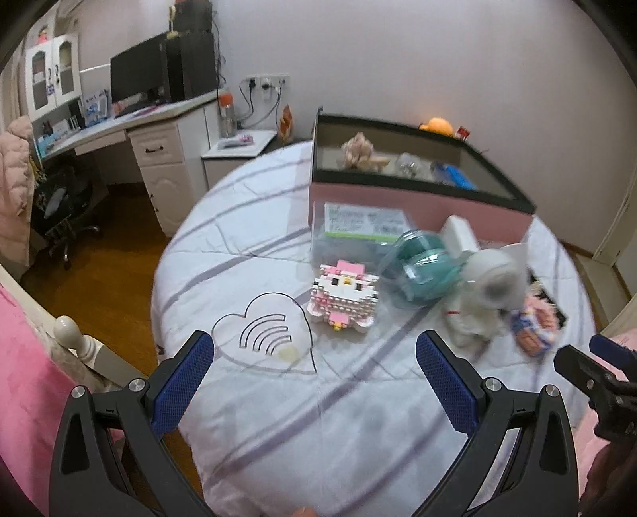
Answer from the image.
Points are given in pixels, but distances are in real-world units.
[request] If I drew a straight line from point (230, 168) to point (328, 385), how long would it be?
[reply] 117.0 cm.
[request] If I drew a straight line from point (237, 141) to point (112, 250), how long would it be?
[reply] 104.6 cm.
[request] If I drew a straight line from point (122, 276) to point (371, 117), how long would it be?
[reply] 164.3 cm.
[request] Is point (371, 117) less than 58 cm from the camera?
[reply] Nope.
[request] I need to know: is point (230, 168) over 300 cm from the camera?
[reply] Nope.
